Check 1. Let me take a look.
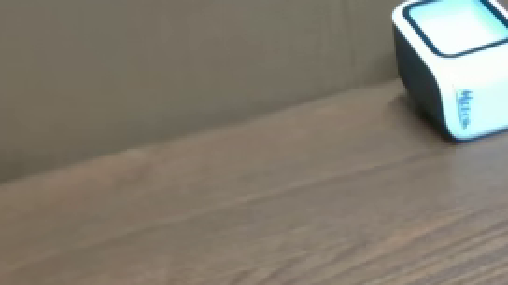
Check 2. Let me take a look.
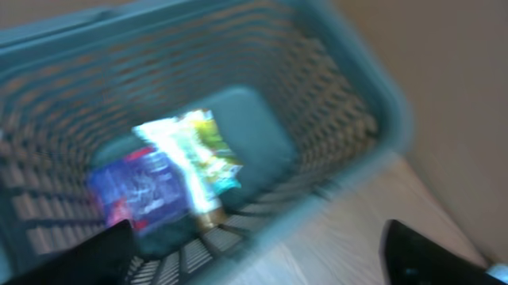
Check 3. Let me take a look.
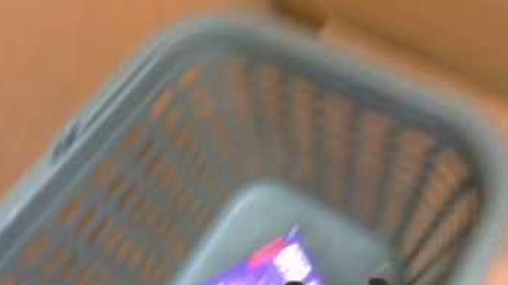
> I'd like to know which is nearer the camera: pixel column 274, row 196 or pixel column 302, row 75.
Pixel column 302, row 75
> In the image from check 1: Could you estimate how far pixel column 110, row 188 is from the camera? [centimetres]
Around 56 cm
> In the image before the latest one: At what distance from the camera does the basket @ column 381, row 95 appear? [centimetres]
Around 32 cm
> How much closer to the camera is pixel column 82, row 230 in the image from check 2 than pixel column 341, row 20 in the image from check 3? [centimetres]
41 cm
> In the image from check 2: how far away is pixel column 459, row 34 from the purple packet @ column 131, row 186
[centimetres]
Around 60 cm
